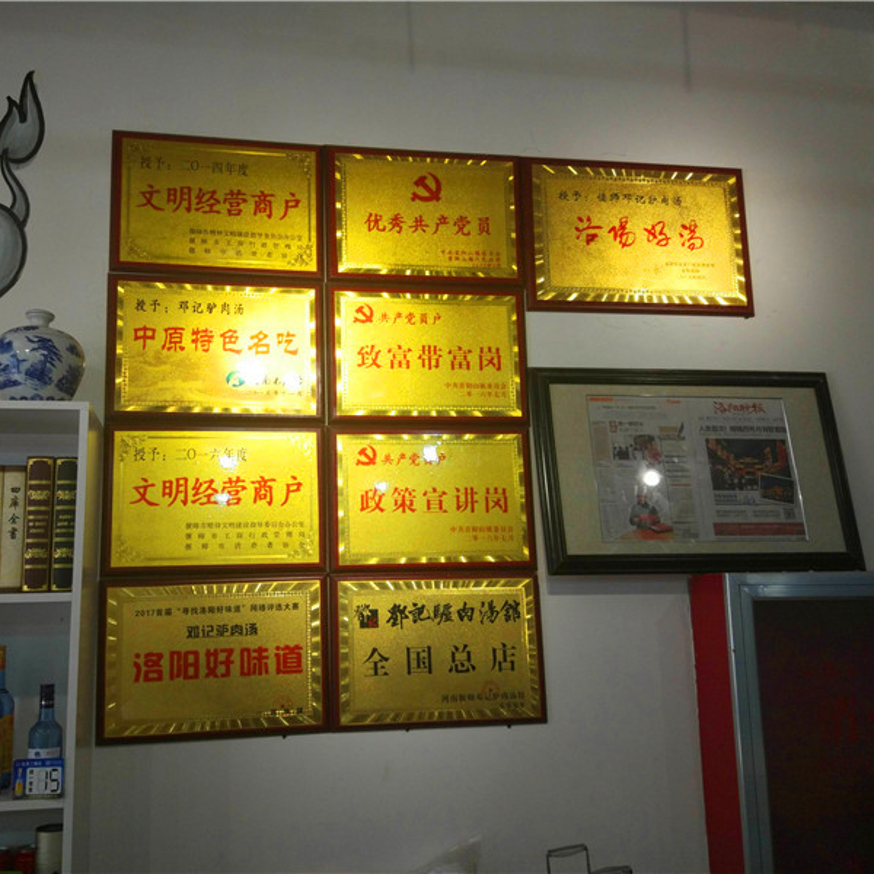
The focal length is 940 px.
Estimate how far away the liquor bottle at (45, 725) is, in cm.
177.8
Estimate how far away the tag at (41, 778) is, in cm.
171.4
